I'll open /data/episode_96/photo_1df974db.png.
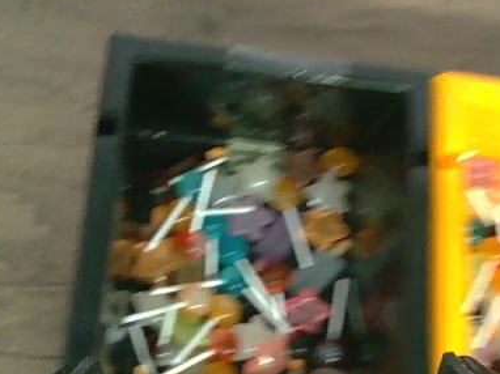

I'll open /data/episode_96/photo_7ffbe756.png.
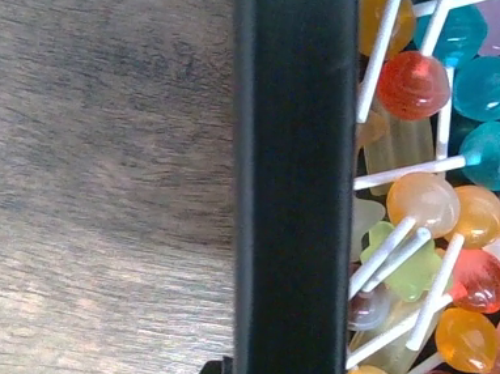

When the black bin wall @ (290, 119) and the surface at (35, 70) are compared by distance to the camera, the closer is the black bin wall @ (290, 119).
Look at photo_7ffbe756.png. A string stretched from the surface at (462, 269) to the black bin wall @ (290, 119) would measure 8.4 centimetres.
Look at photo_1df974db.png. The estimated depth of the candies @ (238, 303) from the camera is 23.3 centimetres.
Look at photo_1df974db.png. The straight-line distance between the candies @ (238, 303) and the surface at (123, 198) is 8.3 centimetres.
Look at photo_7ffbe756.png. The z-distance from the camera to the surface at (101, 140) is 11.9 centimetres.
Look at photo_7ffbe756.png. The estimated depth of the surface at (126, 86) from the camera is 11.8 centimetres.
